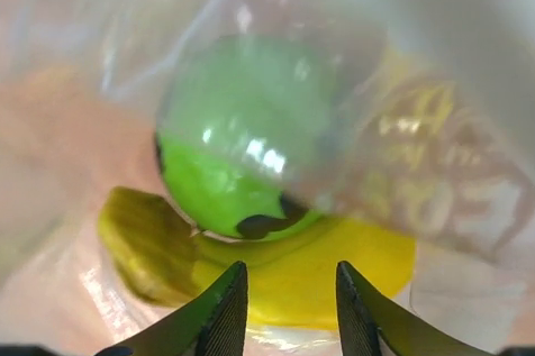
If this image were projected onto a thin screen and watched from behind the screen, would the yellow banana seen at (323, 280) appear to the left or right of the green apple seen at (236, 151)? left
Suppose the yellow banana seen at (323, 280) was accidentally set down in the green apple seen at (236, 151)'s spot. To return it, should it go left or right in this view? right
